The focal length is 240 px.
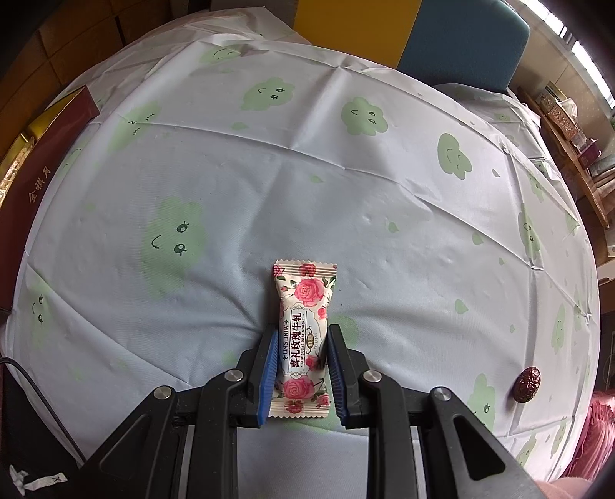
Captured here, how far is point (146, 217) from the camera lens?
129 mm

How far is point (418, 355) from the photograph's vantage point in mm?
121

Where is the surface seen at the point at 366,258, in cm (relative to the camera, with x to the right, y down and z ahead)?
(3.8, -0.6, 13.6)

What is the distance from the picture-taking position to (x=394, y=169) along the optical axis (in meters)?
0.160

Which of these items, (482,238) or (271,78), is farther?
(271,78)

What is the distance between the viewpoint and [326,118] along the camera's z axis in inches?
6.69

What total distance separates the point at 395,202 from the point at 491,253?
9.9 cm

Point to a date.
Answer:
(527, 385)

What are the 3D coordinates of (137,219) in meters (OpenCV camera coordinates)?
(-0.110, -0.033, 0.128)

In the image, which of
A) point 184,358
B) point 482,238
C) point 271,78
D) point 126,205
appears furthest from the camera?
point 271,78

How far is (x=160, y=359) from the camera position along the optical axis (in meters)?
0.106

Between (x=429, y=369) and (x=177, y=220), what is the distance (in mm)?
181

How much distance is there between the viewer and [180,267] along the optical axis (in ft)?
0.403

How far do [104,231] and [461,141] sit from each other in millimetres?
342

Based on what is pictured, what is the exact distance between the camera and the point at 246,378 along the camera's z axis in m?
0.076

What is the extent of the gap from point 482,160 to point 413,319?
8.22 inches

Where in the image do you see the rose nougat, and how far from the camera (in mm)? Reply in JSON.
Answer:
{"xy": [302, 337], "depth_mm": 108}

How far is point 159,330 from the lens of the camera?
11.1 centimetres

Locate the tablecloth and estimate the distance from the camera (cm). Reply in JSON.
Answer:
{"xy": [346, 199], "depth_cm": 14.7}
